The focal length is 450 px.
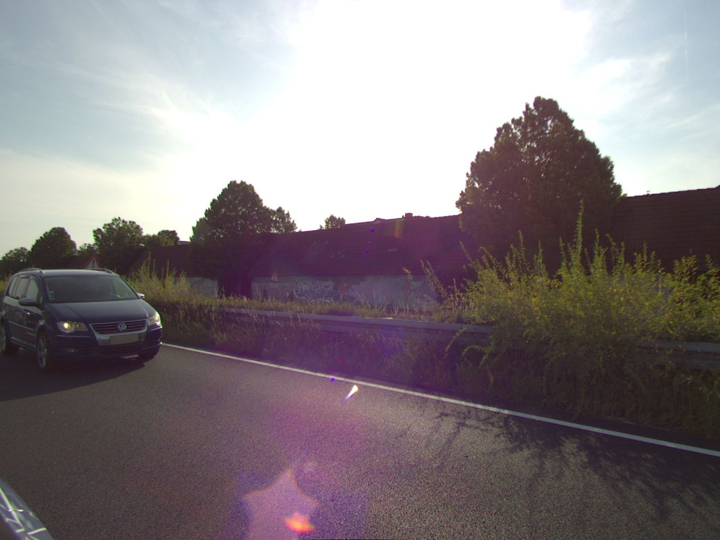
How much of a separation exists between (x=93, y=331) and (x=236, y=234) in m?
34.7

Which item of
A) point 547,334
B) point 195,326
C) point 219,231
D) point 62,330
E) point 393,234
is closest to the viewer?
point 547,334

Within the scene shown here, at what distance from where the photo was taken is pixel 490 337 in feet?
20.8

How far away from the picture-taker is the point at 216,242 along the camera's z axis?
41367 mm

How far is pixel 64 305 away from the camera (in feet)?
28.4

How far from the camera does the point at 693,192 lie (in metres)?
22.7

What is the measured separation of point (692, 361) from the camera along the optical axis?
4.91 meters

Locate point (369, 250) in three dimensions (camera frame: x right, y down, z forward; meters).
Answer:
(0.71, -1.43, 34.58)

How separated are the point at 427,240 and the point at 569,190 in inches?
486

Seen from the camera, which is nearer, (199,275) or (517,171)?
(517,171)

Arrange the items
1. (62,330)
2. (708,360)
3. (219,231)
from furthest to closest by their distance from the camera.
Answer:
1. (219,231)
2. (62,330)
3. (708,360)

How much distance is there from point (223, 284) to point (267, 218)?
8.45 meters

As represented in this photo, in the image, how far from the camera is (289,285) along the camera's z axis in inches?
1532

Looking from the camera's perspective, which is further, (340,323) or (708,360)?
(340,323)

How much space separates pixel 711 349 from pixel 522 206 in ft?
58.5

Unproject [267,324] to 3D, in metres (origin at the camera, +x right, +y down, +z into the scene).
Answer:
(-2.05, 1.17, 9.90)

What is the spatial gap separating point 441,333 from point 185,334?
22.1 feet

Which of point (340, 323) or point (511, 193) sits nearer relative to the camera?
point (340, 323)

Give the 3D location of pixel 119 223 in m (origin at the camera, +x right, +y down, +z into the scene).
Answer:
(-34.73, -6.48, 64.56)

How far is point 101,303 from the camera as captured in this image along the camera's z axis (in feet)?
29.7

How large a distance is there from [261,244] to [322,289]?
10156mm

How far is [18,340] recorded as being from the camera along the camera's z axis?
26.7ft

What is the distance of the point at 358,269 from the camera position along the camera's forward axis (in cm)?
3363
